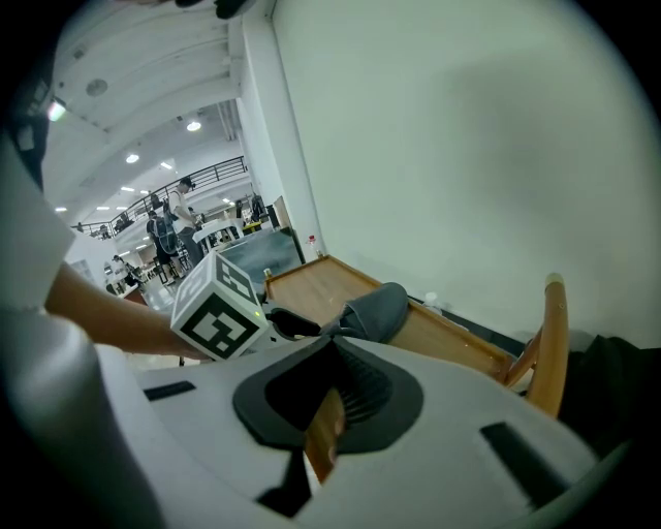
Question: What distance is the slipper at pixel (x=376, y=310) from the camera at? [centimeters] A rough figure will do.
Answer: Estimated at 28 centimeters.

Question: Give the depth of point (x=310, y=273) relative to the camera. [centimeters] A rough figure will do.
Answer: Roughly 59 centimeters.

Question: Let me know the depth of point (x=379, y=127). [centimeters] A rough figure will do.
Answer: Around 38 centimeters.

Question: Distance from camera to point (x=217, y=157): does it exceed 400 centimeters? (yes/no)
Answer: Yes

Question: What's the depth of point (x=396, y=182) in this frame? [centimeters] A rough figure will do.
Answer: 43 centimeters or so.

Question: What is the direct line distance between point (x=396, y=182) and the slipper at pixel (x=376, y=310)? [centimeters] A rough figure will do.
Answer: It's about 38 centimeters.

